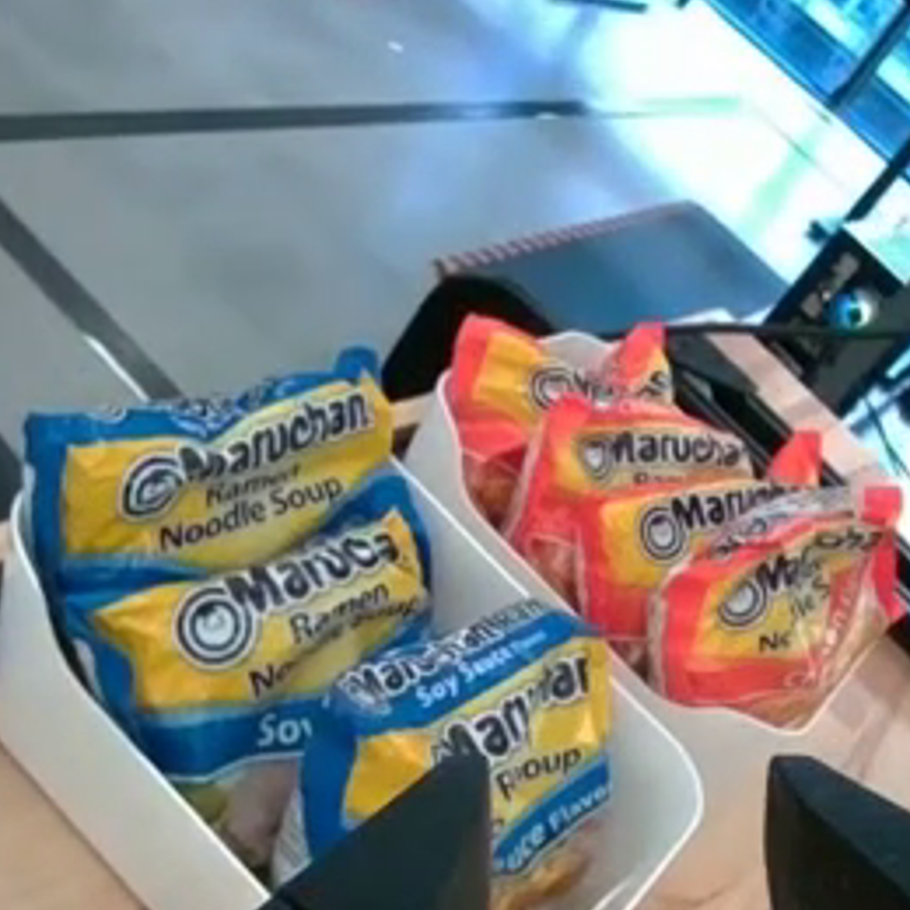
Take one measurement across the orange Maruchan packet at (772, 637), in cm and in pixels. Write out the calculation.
Physical size ≈ 8.7 cm
Opposite edges: (770, 722), (777, 501)
Size in pixels = √((777 − 770)² + (722 − 501)²) = 221 px
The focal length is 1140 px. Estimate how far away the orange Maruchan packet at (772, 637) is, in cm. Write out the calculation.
Depth = focal length × physical size ÷ size in pixels = 1140 × 8.7 ÷ 221 = 44.9 cm
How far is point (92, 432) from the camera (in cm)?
29.5
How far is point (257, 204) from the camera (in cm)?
226.8
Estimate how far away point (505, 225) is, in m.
2.82
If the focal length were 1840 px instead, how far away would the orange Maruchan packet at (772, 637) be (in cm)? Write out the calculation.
Depth = focal length × physical size ÷ size in pixels = 1840 × 8.7 ÷ 221 = 72.4 cm
